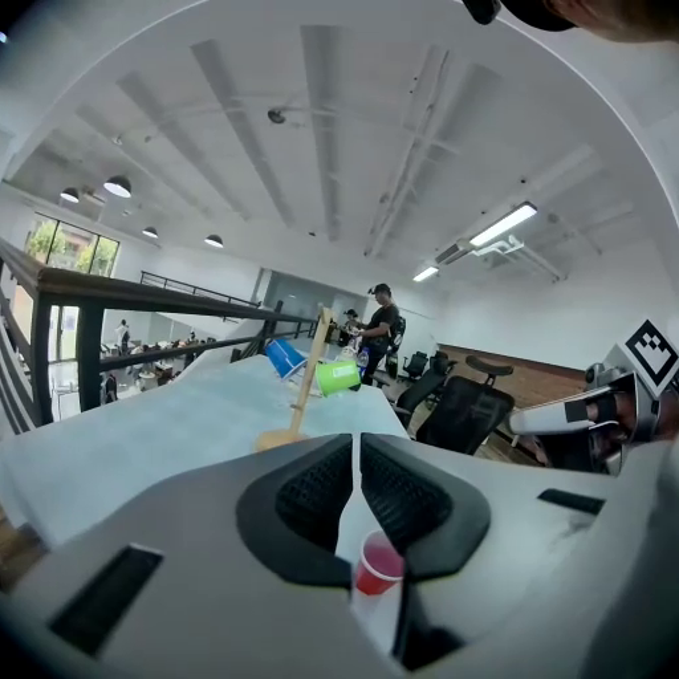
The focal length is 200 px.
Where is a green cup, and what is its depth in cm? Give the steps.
Location: (338, 375)
Edge pixels: (317, 382), (356, 368)
Size in pixels = sqrt((356 - 317)**2 + (382 - 368)**2) = 41 px
Real size ~ 8.4 cm
Depth = focal length * real size / size in pixels = 200 * 8.4 / 41 = 41.0 cm
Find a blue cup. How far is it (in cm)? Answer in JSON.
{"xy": [285, 360], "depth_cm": 39.8}
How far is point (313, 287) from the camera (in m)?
5.883
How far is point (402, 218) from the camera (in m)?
3.838
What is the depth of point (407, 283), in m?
6.016
